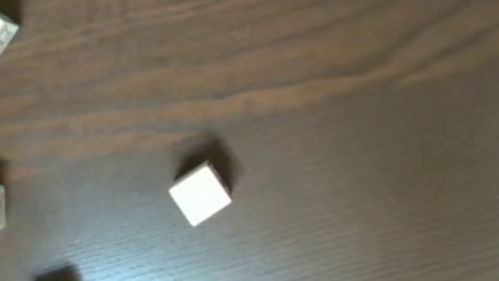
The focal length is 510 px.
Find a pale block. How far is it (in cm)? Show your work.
Position in the image: (198, 191)
Endpoints: (187, 174), (213, 213)
Size in the image = sqrt((213 - 187)^2 + (213 - 174)^2) = 47 px
Real size: about 3.1 cm
Depth = focal length * real size / size in the image = 510 * 3.1 / 47 = 33.6 cm
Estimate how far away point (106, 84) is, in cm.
35.0
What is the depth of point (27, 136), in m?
0.35
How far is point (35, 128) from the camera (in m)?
0.35
